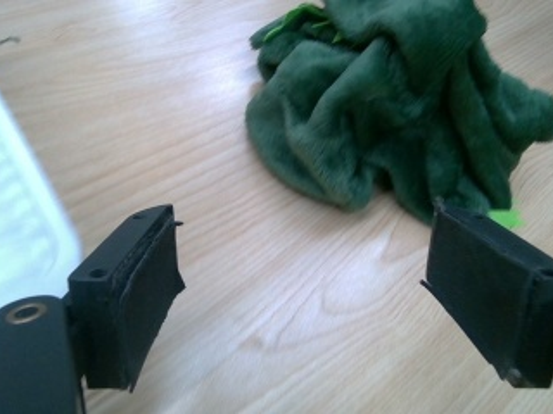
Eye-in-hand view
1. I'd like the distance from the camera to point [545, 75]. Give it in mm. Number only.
310
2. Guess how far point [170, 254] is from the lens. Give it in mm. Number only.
92
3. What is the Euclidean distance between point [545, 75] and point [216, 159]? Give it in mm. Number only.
280
